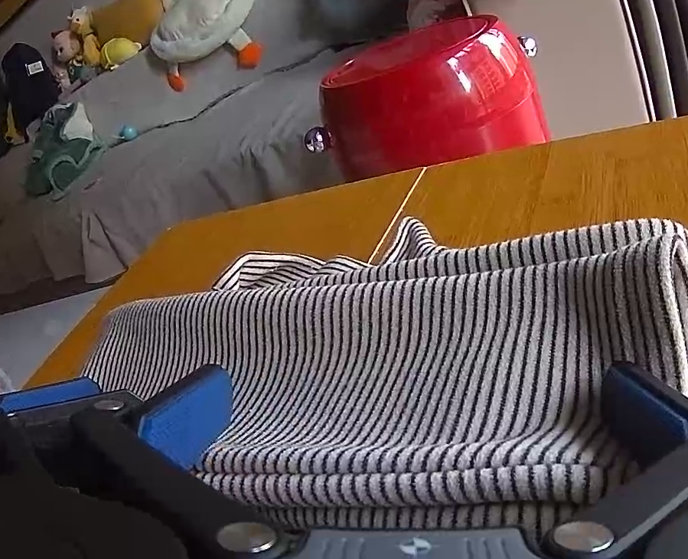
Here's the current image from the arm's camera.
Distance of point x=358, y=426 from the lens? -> roughly 6.1 inches
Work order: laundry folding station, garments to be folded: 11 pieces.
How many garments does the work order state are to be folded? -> The work order states that 11 pieces are to be folded.
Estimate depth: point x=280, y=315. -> roughly 7.3 inches
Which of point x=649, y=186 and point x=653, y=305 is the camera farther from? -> point x=649, y=186
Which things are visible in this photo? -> A striped cloth item, a wooden table, a shiny red container, a sofa with a grey cover, several plush toys and parts of a gripper are visible.
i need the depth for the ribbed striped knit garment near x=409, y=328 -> roughly 6.6 inches
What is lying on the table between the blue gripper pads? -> A folded striped fabric item.
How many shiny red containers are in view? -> There is one shiny red container in view.
